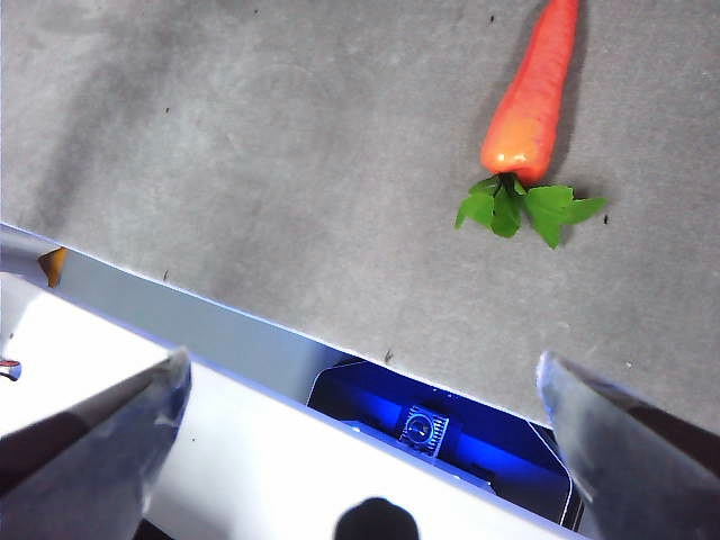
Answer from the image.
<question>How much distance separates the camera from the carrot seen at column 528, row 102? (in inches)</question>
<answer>About 12.0 in.</answer>
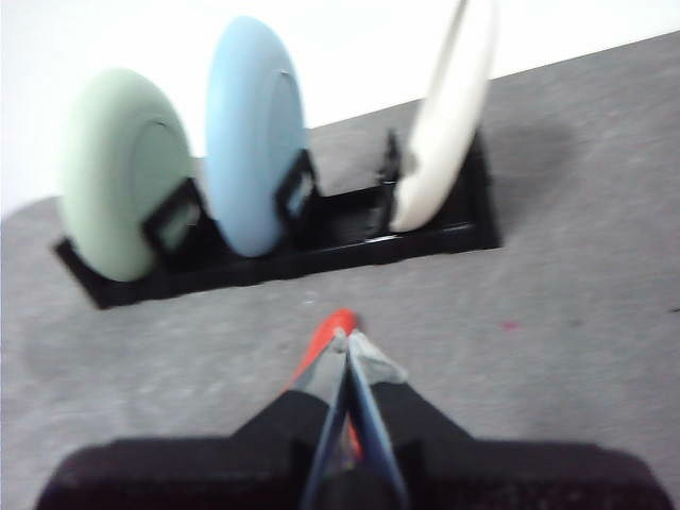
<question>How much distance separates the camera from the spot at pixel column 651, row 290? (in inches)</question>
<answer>About 11.2 in.</answer>
